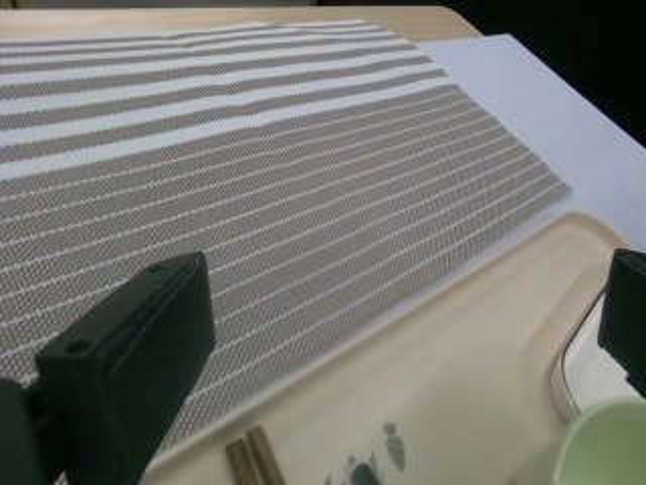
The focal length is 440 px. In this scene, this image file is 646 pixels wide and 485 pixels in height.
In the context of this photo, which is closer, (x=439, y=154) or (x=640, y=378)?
(x=640, y=378)

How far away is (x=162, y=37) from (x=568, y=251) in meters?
0.352

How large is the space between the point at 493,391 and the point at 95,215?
0.221 meters

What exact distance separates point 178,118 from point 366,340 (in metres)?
0.181

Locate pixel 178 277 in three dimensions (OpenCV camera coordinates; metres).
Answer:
(-0.027, 0.007, 0.085)

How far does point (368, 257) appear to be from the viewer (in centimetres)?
25.8

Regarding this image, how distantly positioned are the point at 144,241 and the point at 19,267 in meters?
0.051

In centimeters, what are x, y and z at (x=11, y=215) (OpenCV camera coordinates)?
(-14.3, -1.3, 21.5)

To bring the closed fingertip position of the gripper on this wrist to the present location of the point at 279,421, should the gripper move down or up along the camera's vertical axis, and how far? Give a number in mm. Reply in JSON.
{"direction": "down", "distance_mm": 68}

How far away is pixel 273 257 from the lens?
24.0cm

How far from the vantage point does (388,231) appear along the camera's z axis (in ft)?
0.901

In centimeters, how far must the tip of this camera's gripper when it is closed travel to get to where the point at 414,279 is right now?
15.0

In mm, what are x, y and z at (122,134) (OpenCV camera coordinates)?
(-114, -62, 262)

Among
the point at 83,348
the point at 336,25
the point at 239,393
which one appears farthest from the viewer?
the point at 336,25

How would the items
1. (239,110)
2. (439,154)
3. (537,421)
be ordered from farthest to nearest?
(439,154) > (239,110) > (537,421)

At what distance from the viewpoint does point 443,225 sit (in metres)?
0.293

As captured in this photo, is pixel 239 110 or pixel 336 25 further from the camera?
pixel 336 25

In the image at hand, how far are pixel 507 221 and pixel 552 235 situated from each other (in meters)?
0.036

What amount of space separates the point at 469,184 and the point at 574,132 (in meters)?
0.192

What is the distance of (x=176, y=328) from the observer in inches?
3.18

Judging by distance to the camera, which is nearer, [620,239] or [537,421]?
[537,421]

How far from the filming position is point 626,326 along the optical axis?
0.082 metres

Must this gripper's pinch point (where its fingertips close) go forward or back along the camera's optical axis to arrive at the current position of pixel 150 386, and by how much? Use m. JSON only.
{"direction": "back", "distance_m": 0.040}

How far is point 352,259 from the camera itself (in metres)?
0.253

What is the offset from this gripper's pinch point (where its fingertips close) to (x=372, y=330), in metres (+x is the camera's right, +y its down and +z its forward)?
(0.005, 0.036, 0.104)

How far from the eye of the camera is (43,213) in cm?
22.0

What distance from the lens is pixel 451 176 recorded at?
0.327 metres
